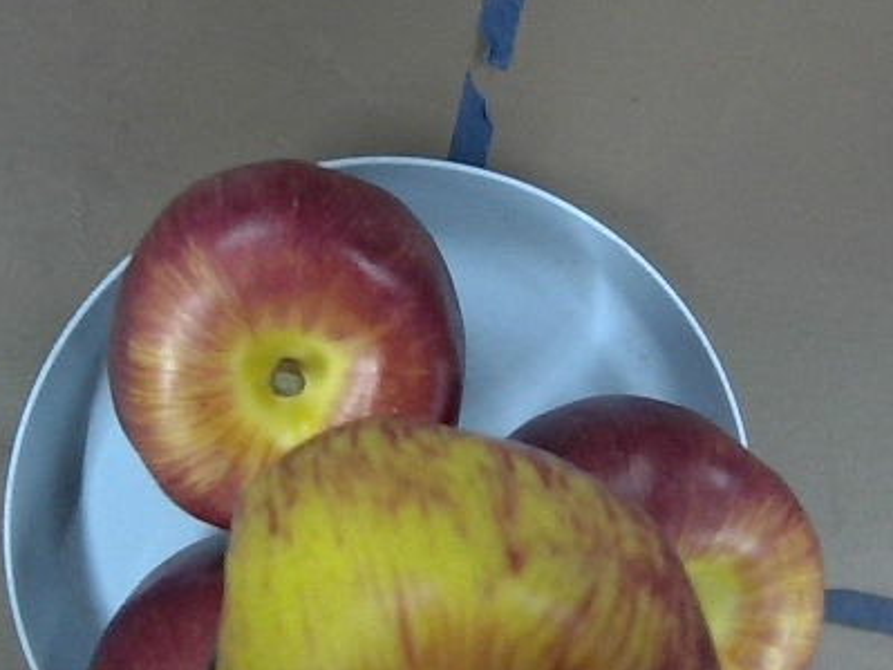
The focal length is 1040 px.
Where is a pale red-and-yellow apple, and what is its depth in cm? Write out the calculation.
Position in the image: (285, 303)
Endpoints: (114, 398), (438, 250)
Apparent size = √((438 − 114)² + (398 − 250)²) = 356 px
Real size ≈ 7.0 cm
Depth = focal length × real size ÷ apparent size = 1040 × 7.0 ÷ 356 = 20.4 cm
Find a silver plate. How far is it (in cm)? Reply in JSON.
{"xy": [569, 314], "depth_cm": 26.4}
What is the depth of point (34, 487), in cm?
25.1
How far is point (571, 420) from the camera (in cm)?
22.4
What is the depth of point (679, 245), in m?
0.267
